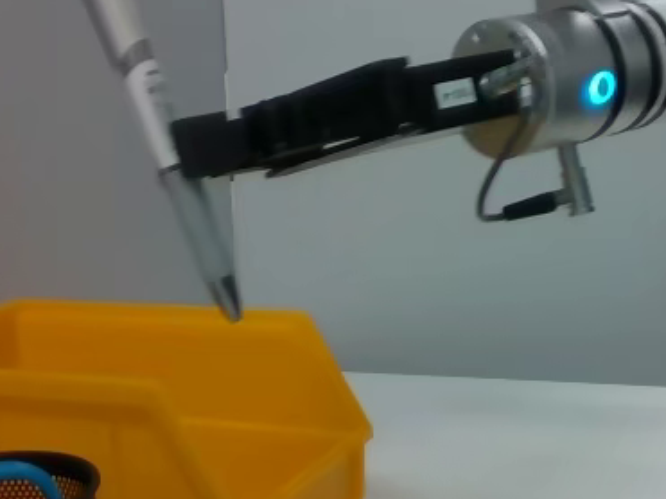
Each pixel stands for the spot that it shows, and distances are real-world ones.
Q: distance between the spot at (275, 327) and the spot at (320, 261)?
~40.3cm
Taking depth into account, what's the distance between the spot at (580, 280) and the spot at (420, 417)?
Around 24.3cm.
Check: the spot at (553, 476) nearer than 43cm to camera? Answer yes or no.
no
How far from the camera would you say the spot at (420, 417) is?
The depth is 78.3cm.
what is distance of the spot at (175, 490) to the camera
Somewhere near 44.9cm.
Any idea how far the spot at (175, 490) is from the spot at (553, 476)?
It comes to 28.4cm.
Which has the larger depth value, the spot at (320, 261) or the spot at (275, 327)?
Farther: the spot at (320, 261)
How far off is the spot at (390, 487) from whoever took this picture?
Roughly 65.0cm.
